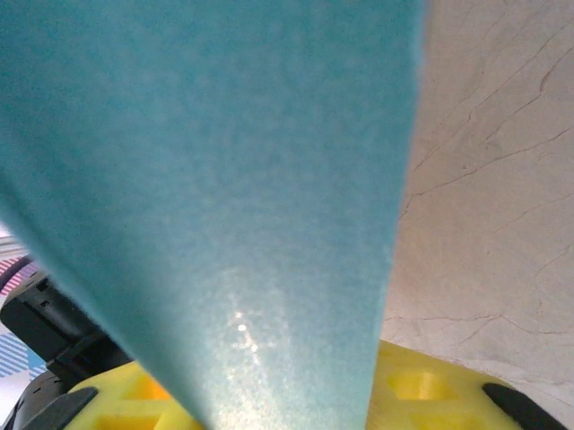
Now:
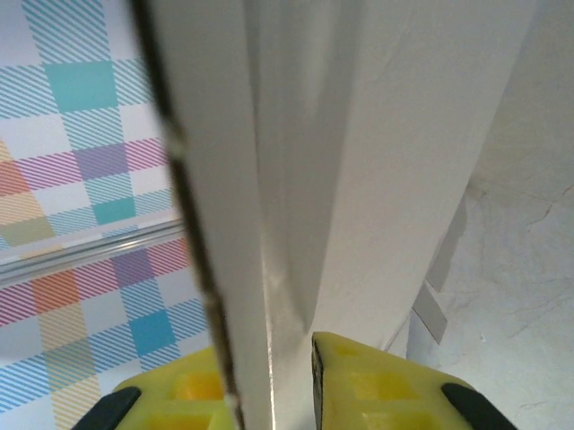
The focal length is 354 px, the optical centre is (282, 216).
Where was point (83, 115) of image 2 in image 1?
out of view
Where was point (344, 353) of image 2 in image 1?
on the gripper
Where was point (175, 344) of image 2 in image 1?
hidden
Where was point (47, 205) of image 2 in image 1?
out of view
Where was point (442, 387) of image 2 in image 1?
on the gripper
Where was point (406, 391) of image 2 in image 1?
on the gripper
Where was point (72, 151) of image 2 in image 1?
out of view
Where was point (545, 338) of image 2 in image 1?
hidden
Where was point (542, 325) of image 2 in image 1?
hidden
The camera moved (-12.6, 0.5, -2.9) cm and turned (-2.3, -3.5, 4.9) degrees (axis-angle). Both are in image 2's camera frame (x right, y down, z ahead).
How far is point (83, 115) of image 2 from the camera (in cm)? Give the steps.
In image 1: out of view, so can't triangulate
Depth by eye ≈ 57.0 cm
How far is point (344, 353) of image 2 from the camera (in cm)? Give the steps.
In image 1: it moves with the camera, so can't triangulate
Depth by eye ≈ 7.7 cm
